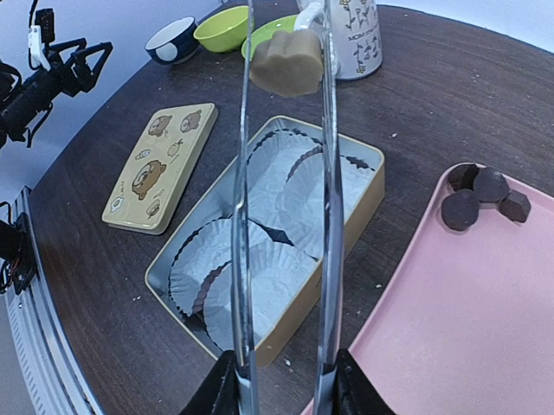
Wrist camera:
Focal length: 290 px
If you stood in front of the camera, facing it, which way, left or right, would you turn your head to look straight at the pink tray at x=454, y=341?
left
Someone sees this photo directly on a screen. Which half, left or right, should they look at to find the part of the pink tray at x=454, y=341?
right
What sign is the dark brown chocolate at x=460, y=207's horizontal offset from centre if leftward counts as positive, positive or negative?
negative
